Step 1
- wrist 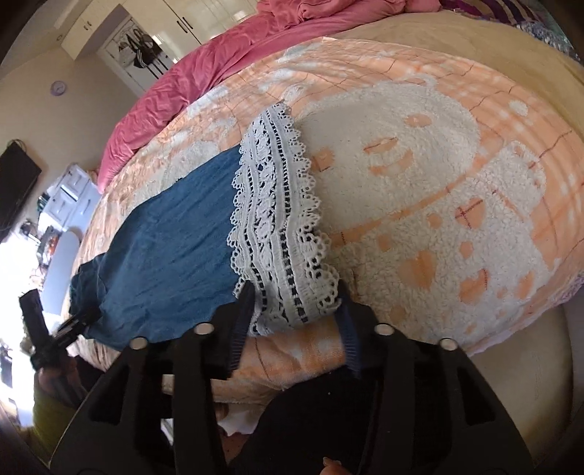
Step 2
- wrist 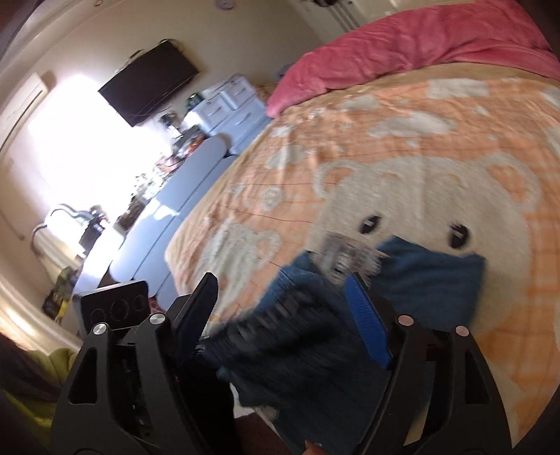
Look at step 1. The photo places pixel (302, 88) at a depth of 28.4 cm.
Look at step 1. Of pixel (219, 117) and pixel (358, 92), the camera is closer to pixel (358, 92).
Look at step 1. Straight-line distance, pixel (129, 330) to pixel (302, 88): 38.3 cm.
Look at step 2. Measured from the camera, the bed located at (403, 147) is 29.7 cm away.
